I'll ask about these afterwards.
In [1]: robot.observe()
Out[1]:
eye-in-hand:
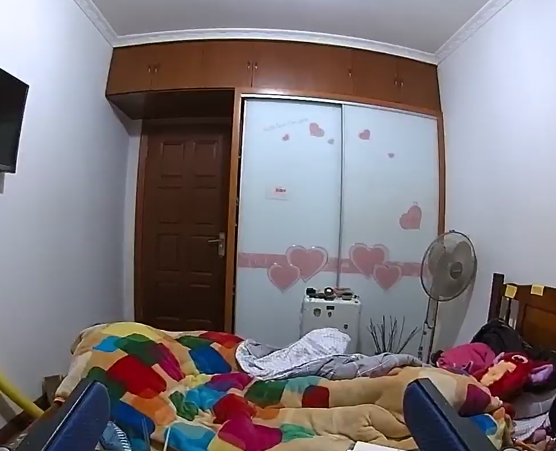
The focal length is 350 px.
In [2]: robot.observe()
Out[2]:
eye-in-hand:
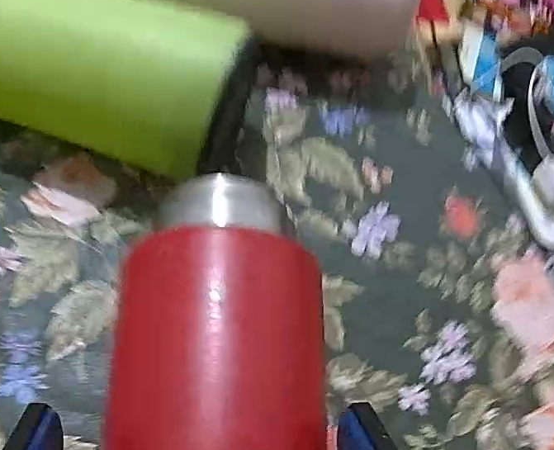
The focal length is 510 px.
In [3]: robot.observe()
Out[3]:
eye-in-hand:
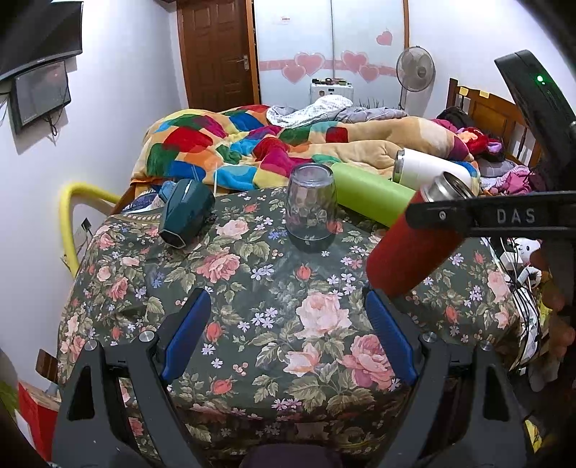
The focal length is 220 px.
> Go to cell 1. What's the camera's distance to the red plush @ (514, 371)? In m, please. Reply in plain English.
About 1.0m from the camera.
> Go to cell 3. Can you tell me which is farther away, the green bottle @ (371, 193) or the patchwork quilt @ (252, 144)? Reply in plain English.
That would be the patchwork quilt.
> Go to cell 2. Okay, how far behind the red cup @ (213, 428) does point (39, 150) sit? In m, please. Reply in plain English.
0.1m farther.
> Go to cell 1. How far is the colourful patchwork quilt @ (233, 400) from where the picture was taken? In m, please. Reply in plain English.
I'd estimate 0.9m.
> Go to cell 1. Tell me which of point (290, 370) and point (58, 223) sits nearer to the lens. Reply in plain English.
Point (290, 370) is nearer the lens.
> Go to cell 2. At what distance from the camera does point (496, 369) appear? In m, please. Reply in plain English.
Estimated at 0.2m.
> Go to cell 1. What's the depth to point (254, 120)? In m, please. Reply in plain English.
Maybe 2.5m.
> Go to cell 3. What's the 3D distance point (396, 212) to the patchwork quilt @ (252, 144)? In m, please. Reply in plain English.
0.7m or so.
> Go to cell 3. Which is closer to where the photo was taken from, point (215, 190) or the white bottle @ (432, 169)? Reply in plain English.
The white bottle @ (432, 169).
